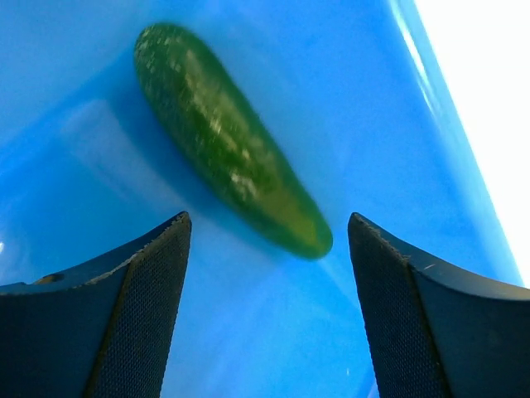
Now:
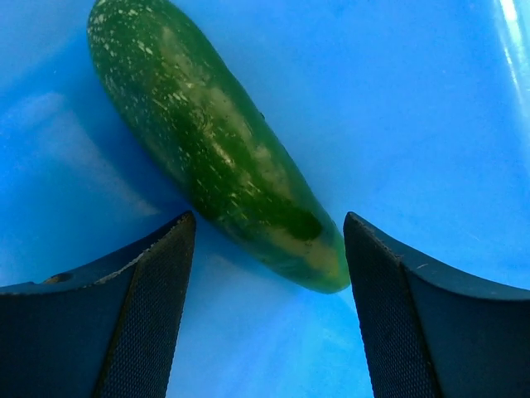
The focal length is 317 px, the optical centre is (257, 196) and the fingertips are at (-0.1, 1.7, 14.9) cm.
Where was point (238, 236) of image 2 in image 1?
[237, 205]
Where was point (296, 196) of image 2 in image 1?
[281, 174]
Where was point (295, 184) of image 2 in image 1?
[280, 165]
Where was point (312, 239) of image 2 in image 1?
[295, 211]
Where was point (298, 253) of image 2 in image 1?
[283, 222]
